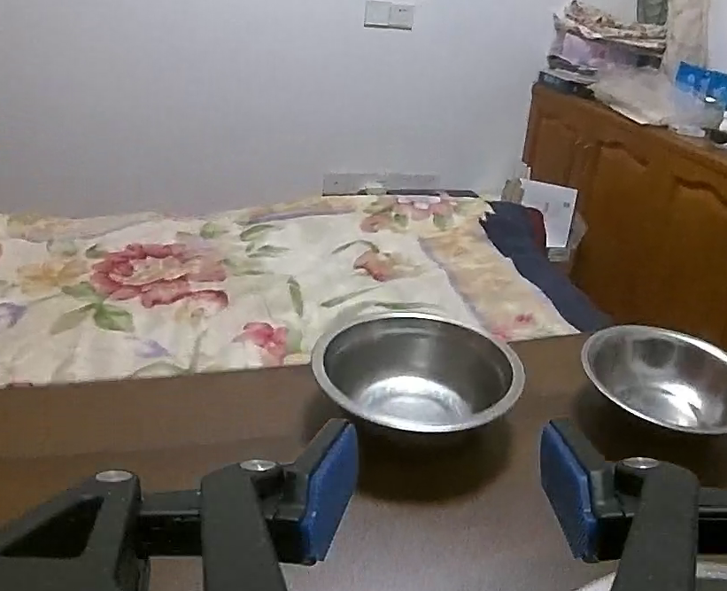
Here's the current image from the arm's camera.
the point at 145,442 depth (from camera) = 0.38 m
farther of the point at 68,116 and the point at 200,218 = the point at 68,116
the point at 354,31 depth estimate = 2.07 m
